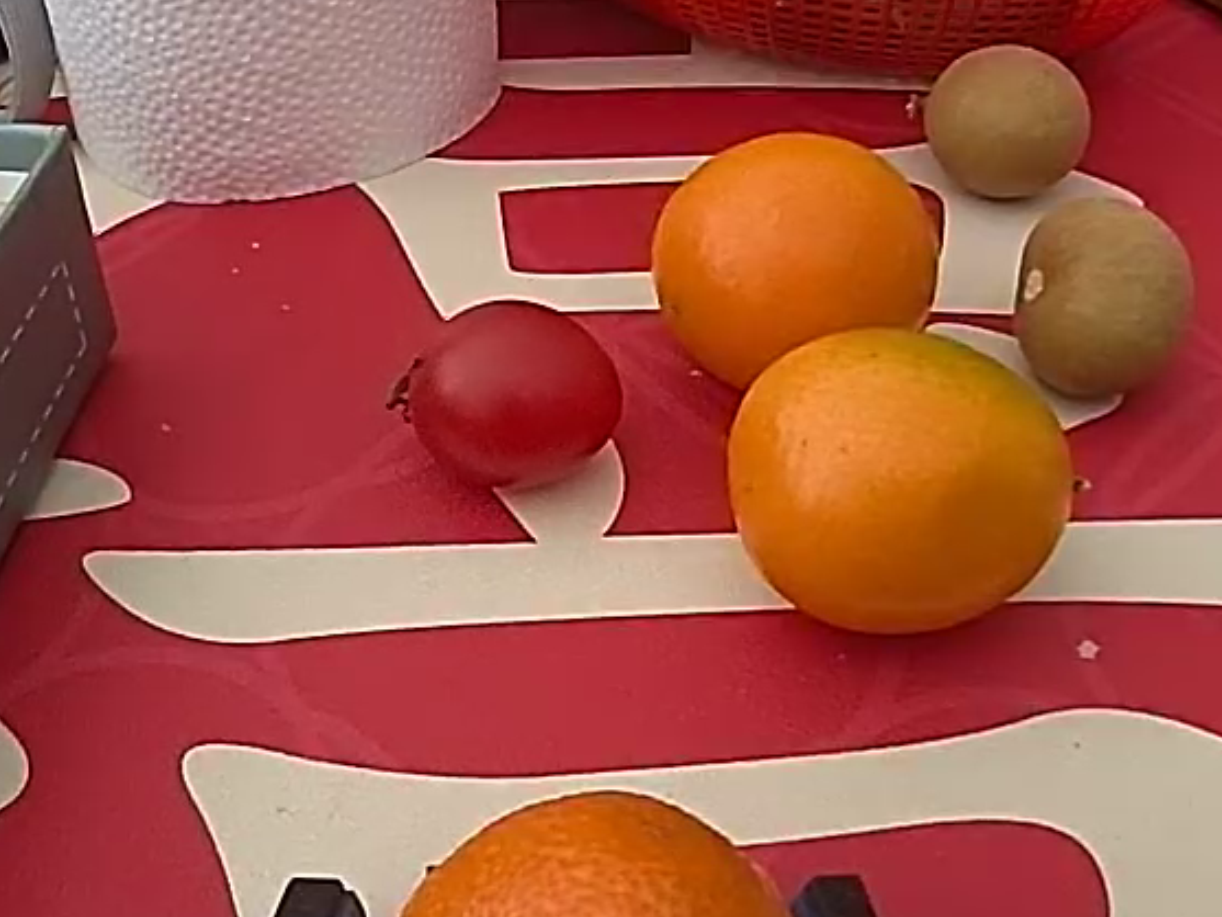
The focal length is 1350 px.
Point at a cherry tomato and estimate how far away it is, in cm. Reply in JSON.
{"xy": [510, 400], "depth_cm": 15.4}
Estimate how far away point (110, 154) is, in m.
0.208
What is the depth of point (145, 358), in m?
0.184
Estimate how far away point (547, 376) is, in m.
0.154
